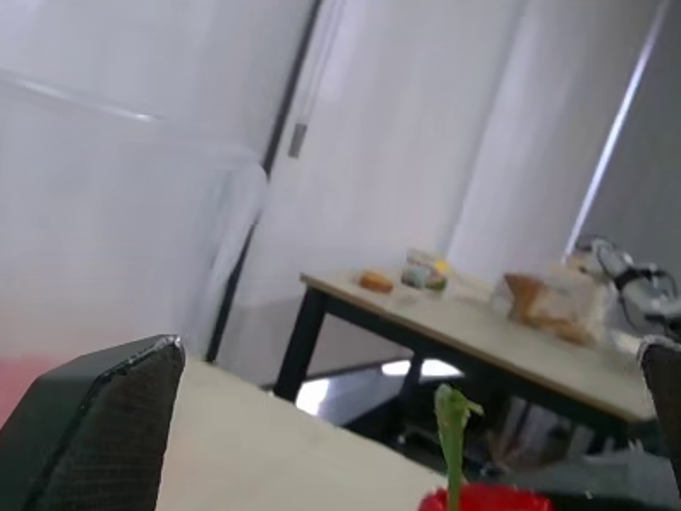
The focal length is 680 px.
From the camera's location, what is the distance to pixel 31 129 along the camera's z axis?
0.397 m

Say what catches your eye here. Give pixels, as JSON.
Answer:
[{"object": "stem", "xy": [451, 470]}]

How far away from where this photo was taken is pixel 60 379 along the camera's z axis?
0.076m

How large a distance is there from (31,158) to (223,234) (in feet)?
0.524

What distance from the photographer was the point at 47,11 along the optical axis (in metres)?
0.867

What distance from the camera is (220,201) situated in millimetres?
490

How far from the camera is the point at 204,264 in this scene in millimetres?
502

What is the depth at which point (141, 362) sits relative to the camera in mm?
84

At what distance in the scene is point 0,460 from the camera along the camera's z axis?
0.208 feet

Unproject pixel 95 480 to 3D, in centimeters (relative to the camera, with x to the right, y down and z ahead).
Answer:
(-2.5, 2.3, 6.9)

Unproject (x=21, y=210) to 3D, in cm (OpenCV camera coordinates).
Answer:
(-19.0, -2.7, 40.9)

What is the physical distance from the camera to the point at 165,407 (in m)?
0.091
